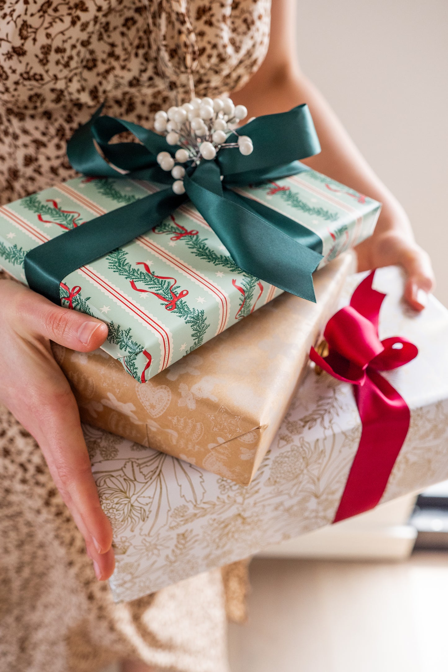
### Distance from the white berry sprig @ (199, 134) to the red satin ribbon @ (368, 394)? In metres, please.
0.185 m

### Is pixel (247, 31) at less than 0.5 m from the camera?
yes

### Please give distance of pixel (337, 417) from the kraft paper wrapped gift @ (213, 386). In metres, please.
It's about 0.094 m.

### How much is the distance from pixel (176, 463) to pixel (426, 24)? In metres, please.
My estimate is 0.455 m.

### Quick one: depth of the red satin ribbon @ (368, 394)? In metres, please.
Close to 0.390 m.

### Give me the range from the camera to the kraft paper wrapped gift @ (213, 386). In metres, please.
Estimated at 0.327 m.

